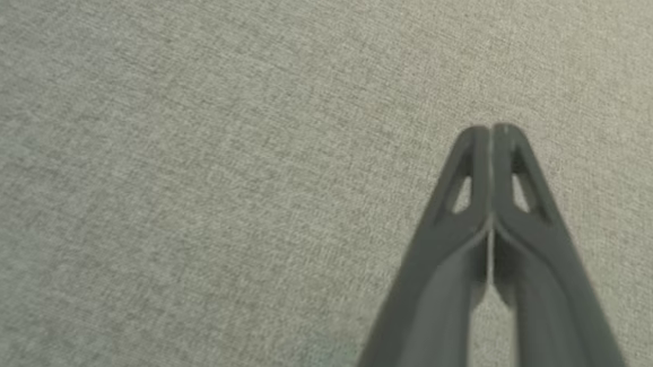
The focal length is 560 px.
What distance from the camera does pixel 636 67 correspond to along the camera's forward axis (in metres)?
0.255

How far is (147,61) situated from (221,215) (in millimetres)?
58

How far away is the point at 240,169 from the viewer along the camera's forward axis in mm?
177

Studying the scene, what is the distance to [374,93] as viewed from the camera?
0.664 ft

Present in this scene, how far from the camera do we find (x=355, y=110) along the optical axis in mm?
196

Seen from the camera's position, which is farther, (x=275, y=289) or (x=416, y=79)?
(x=416, y=79)

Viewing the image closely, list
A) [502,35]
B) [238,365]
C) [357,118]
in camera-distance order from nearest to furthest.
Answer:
[238,365], [357,118], [502,35]

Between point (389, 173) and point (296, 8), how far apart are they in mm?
77

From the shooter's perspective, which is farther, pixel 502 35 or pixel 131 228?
pixel 502 35

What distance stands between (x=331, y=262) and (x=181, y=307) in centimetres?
4.0

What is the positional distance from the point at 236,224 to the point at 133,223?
2.5cm

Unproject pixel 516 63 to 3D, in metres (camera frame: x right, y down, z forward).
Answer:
(0.083, -0.053, 0.230)

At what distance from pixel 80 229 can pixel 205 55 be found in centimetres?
6.7

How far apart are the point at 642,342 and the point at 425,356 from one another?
14.9 cm

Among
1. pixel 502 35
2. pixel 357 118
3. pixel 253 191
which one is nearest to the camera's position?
pixel 253 191

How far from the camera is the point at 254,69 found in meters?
0.196

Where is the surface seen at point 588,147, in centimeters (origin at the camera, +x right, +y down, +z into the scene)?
(10.8, -1.4, 21.3)

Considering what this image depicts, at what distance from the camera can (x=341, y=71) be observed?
204 millimetres

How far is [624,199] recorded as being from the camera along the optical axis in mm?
202

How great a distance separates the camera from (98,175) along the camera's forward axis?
169 mm

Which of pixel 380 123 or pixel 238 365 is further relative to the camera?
pixel 380 123

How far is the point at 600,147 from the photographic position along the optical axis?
8.44 inches

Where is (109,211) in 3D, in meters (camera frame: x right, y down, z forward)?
(-0.055, 0.006, 0.165)
